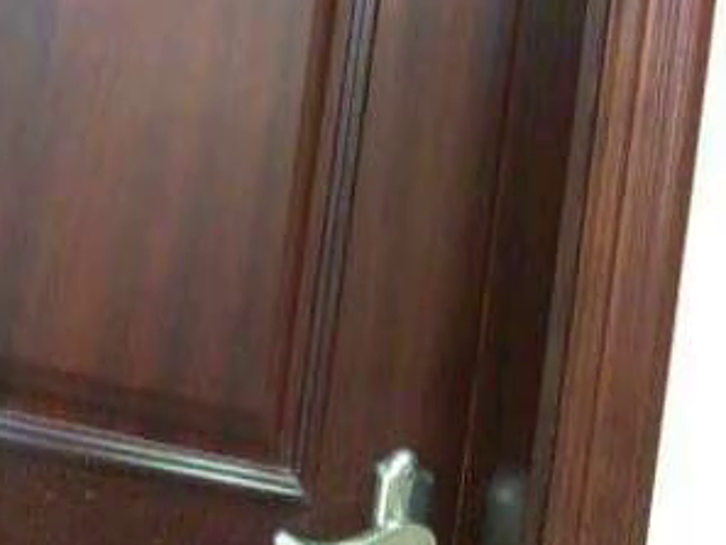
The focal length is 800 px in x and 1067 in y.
how far away is the spot at pixel x=392, y=245 from the camera in this shot Around 59.8 centimeters.
what depth is the spot at pixel x=55, y=25 at Around 53.3 centimeters.
Tell me the distance from the viewpoint to the spot at pixel x=297, y=443. Around 56.6 centimeters.
What's the distance to the spot at pixel x=250, y=509 from the camera position? Around 54.6 centimeters.
What's the z-distance of the spot at pixel x=707, y=492 from the camera? Around 55.7 centimeters.
What's the depth of the spot at pixel x=343, y=358 in this frame? Around 58.1 centimeters.
i need the depth for the spot at pixel x=265, y=152 Around 57.6 centimeters.
